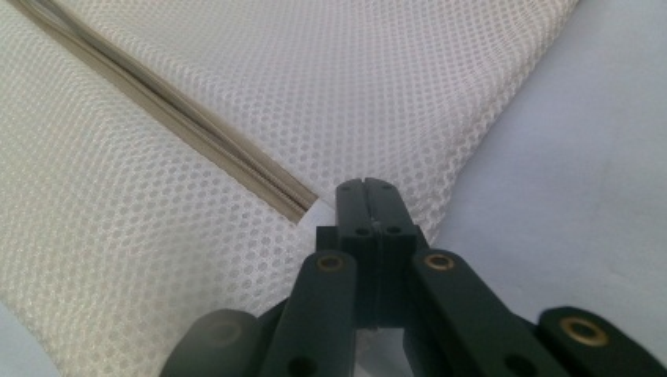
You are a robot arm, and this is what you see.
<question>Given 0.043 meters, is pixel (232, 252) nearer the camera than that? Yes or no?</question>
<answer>no</answer>
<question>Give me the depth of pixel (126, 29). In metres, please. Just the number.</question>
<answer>0.176</answer>
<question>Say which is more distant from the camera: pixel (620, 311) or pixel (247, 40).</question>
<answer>pixel (247, 40)</answer>
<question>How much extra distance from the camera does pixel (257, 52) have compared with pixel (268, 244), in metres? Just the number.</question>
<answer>0.070</answer>
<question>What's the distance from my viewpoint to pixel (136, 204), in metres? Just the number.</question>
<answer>0.098</answer>
